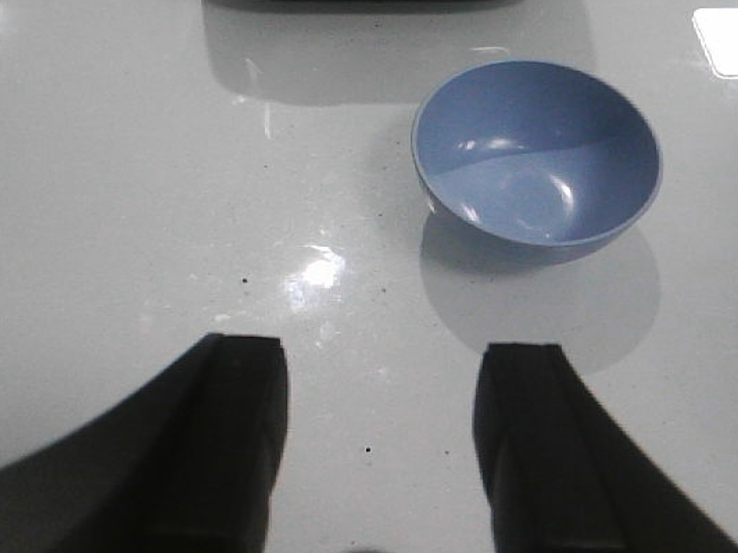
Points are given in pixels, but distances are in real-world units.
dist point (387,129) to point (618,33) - 20 centimetres
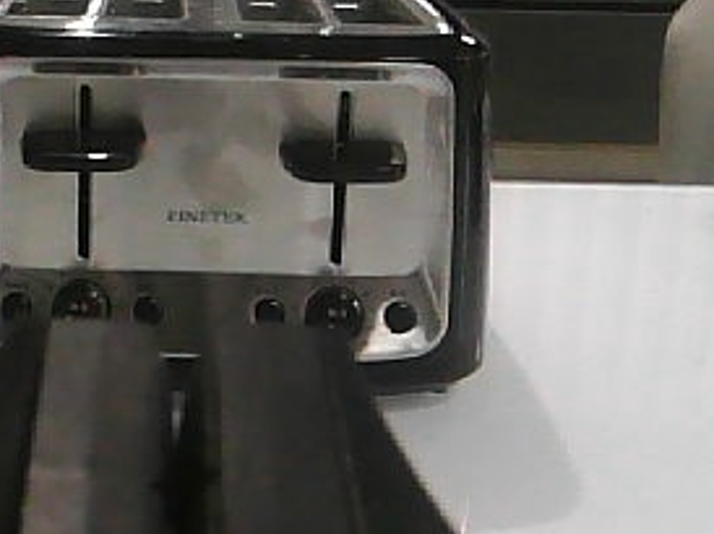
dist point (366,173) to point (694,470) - 19 centimetres
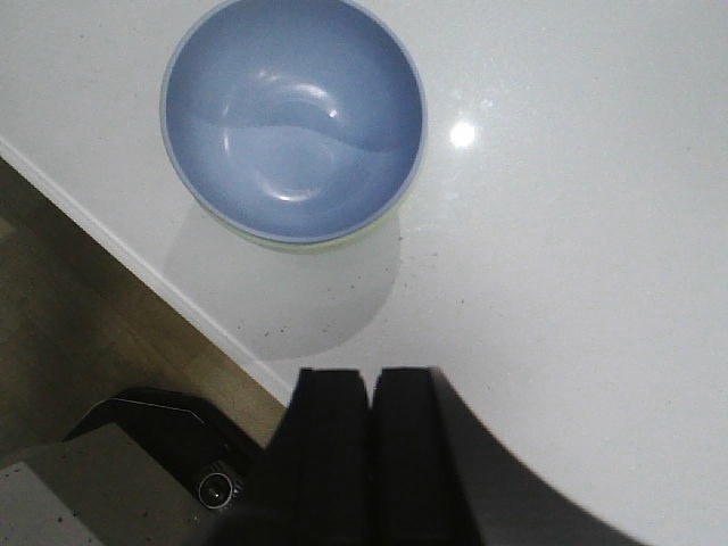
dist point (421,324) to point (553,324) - 8 centimetres
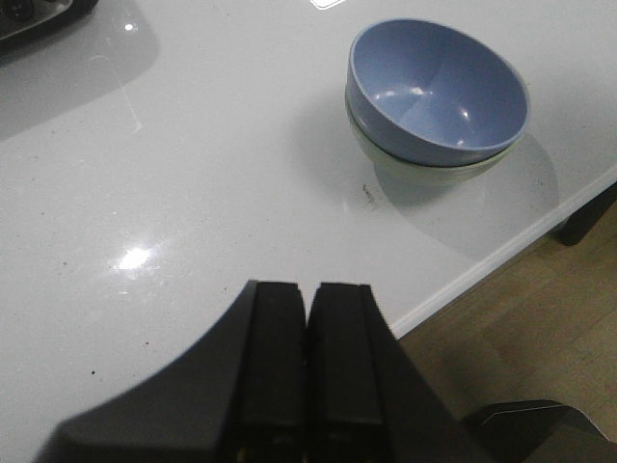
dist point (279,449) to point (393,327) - 26 centimetres
